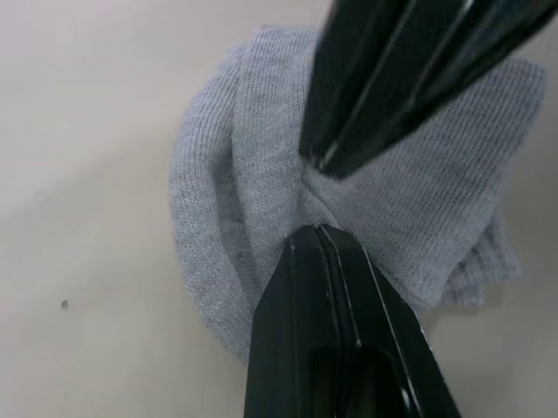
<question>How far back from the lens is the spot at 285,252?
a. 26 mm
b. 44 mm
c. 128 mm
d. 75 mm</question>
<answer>d</answer>
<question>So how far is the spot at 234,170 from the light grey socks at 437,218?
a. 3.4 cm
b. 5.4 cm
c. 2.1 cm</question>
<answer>b</answer>
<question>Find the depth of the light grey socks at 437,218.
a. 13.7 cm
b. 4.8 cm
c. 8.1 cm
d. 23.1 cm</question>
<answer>c</answer>
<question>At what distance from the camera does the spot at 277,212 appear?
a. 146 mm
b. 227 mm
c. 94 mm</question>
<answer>c</answer>
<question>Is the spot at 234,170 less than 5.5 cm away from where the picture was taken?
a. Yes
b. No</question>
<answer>b</answer>
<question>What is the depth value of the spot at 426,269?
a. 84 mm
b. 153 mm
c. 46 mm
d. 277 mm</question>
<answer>a</answer>
